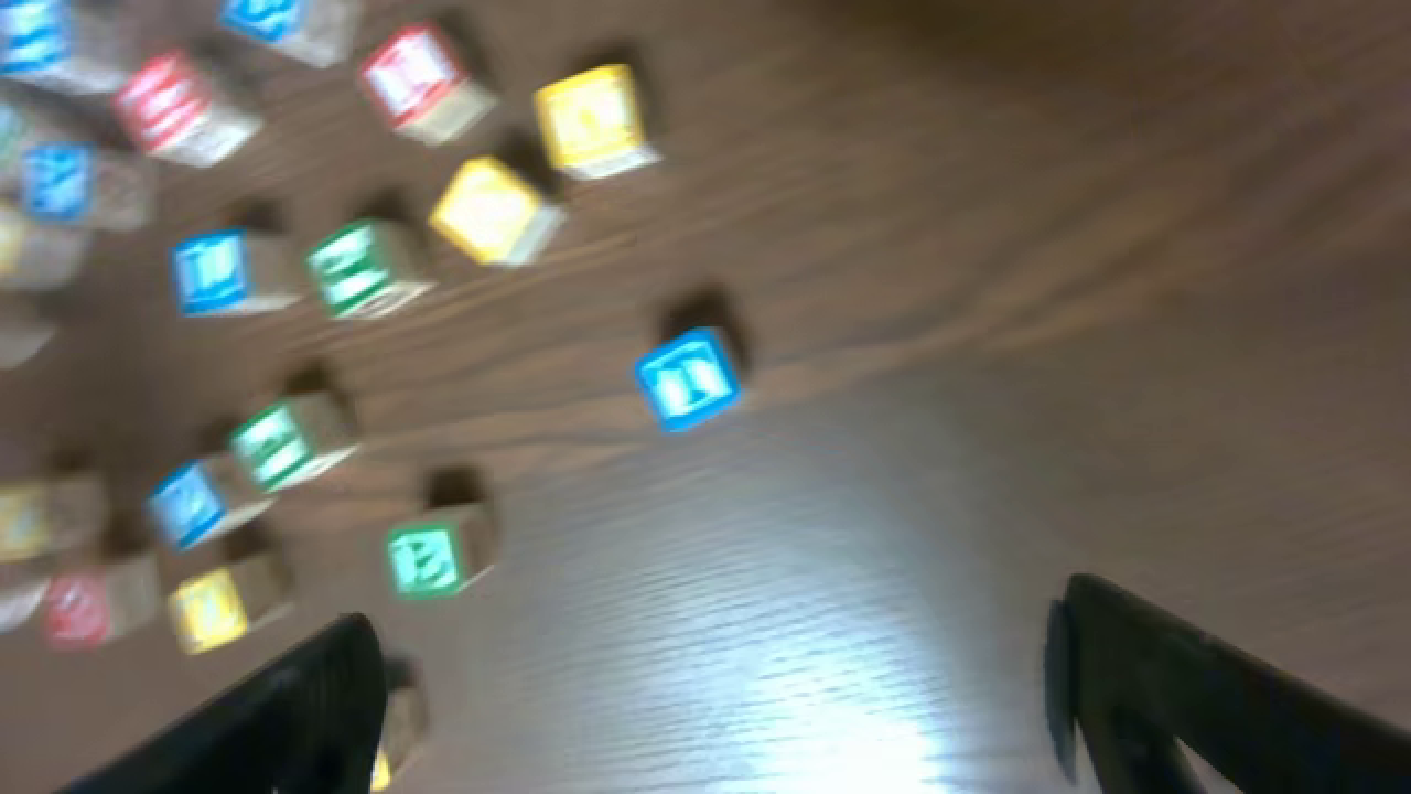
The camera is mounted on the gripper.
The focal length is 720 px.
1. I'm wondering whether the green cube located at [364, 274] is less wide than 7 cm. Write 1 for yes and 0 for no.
1
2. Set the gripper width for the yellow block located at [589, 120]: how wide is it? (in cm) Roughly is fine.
4 cm
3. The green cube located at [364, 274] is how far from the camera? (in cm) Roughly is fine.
29 cm
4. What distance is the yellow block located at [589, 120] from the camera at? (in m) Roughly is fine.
0.26 m
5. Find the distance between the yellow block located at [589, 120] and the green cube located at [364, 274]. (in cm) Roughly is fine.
11 cm
